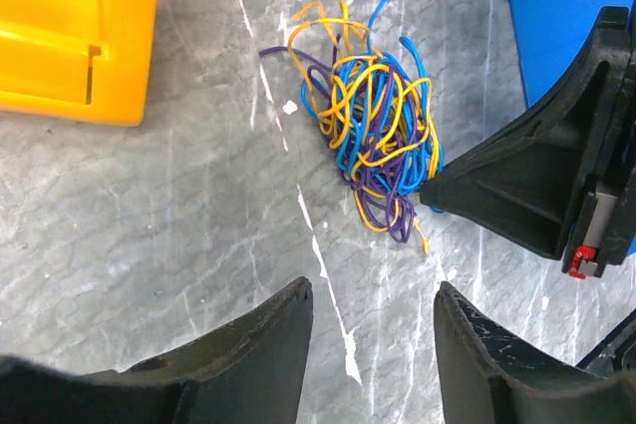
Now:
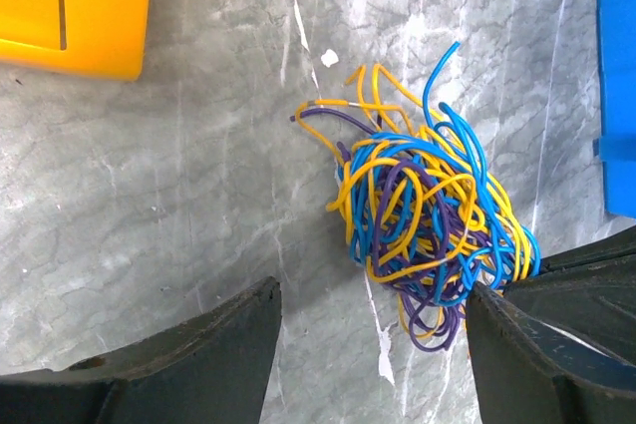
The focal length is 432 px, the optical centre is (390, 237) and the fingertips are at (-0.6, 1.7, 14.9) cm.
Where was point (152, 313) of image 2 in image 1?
[146, 313]
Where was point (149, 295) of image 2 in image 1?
[144, 298]
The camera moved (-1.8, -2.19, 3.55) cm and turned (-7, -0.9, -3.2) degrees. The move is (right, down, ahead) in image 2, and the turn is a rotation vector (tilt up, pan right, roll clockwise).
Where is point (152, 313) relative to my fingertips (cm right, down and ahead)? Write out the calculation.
Same point in image 1: (146, 313)
Lens distortion: small
Without the rotation = (146, 313) rotated by (7, 0.9, 3.2) degrees = (155, 246)
Parallax in y = 246 - 313 = -67 px
Pixels from centre = 246 - 237 = 9 px
Depth = (focal length · move down - pixels from centre · move ahead) / parallax = (432 · (-2.19) - 9 · 3.55) / (-67) = (-946.08 - 31.95) / (-67) = -978.03 / (-67) = 14.6 cm
Right of the camera ≈ -8.2 cm
Down from the camera ≈ 2.6 cm
From the fingertips = (right, down, depth) - fingertips = (-8.2, 2.6, 14.6) - (-0.6, 1.7, 14.9) = (-7.6, 0.9, -0.3) cm
Would the fingertips close on that exact spot? no
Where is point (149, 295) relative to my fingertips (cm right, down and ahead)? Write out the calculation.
Same point in image 1: (144, 298)
Lens distortion: small
Without the rotation = (144, 298) rotated by (7, 0.9, 3.2) degrees = (153, 231)
Parallax in y = 231 - 295 = -64 px
Pixels from centre = 231 - 237 = -6 px
Depth = (focal length · move down - pixels from centre · move ahead) / parallax = (432 · (-2.19) - (-6) · 3.55) / (-64) = (-946.08 - (-21.3)) / (-64) = -924.78 / (-64) = 14.4 cm
Right of the camera = (x - centre x) · depth / focal length = (149 - 390) · 14.4 / 432 = -8.0 cm
Down from the camera = (y - centre y) · depth / focal length = (295 - 237) · 14.4 / 432 = 1.9 cm
From the fingertips = (right, down, depth) - fingertips = (-8.0, 1.9, 14.4) - (-0.6, 1.7, 14.9) = (-7.4, 0.2, -0.5) cm
Would the fingertips close on that exact spot? no
